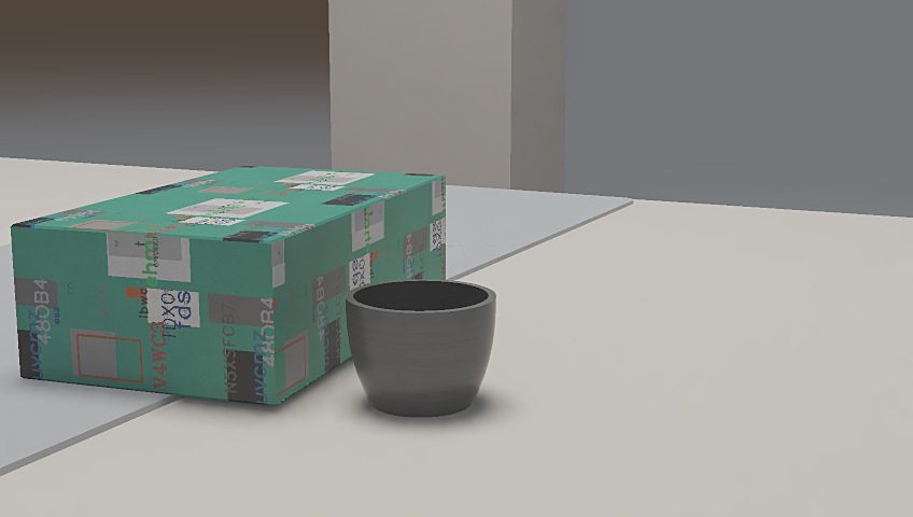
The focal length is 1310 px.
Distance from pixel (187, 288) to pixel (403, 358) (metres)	0.074
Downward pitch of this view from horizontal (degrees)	11
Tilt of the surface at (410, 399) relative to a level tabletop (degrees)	69
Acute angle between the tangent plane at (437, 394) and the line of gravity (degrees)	21
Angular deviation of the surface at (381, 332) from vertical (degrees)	3
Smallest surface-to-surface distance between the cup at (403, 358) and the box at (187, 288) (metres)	0.015
